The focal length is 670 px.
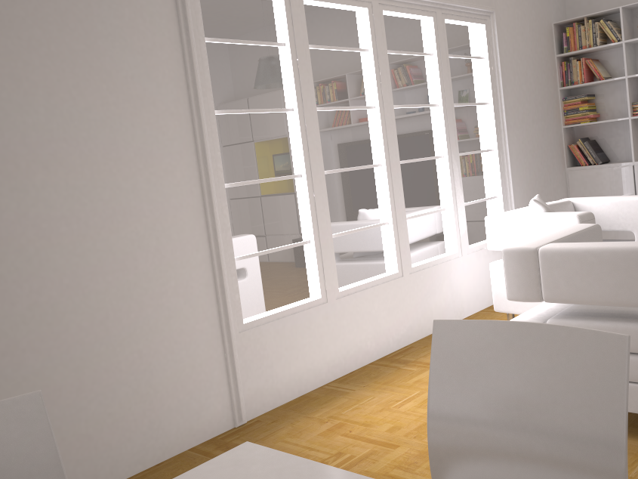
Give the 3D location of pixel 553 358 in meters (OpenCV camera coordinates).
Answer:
(0.52, 0.26, 1.48)

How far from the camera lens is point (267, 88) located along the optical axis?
12.9 feet

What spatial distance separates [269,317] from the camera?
3.86 metres

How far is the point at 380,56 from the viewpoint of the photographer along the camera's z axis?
4.62 m

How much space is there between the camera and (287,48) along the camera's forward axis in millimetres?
4025

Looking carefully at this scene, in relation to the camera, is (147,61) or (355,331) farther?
(355,331)

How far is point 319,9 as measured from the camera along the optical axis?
168 inches

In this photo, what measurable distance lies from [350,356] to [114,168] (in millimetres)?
1996

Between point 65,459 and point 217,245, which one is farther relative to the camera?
point 217,245

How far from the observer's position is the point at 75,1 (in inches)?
119

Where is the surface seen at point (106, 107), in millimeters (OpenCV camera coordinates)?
(-996, -617, 3134)

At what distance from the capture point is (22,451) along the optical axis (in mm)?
1451

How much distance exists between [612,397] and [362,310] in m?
3.11

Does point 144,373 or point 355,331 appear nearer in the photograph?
point 144,373

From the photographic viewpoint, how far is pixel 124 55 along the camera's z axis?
3208 mm

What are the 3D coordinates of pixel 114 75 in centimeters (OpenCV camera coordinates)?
(-97, -78, 317)

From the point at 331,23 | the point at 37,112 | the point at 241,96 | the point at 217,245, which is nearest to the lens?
the point at 37,112

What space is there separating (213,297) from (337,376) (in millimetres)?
1117

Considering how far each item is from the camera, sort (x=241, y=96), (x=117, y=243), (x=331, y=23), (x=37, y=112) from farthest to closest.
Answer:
(x=331, y=23) > (x=241, y=96) > (x=117, y=243) > (x=37, y=112)

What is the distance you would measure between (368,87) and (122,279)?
2267mm

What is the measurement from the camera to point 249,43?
3826 mm

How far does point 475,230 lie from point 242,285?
253 cm

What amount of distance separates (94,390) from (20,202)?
90cm
